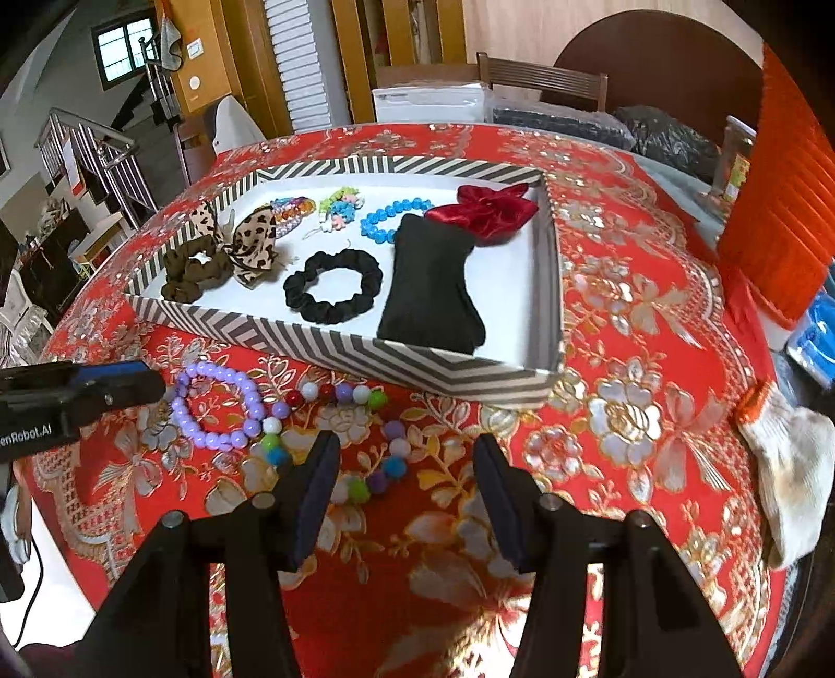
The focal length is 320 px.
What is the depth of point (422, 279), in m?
0.150
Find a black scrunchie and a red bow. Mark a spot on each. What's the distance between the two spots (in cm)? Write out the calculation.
Black scrunchie: at (314, 312), depth ≈ 18.6 cm
Red bow: at (494, 215), depth ≈ 20.7 cm
Gap across the image ≈ 14.0 cm
Depth gap = 20.7 - 18.6 = 2.1 cm
Straight-line distance = √(gap across the image² + depth gap²) = √(14.0² + 2.1²) = 14.2 cm
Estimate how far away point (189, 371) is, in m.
0.174
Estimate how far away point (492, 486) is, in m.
0.092
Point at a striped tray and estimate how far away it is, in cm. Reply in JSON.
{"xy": [500, 385], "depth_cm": 13.0}
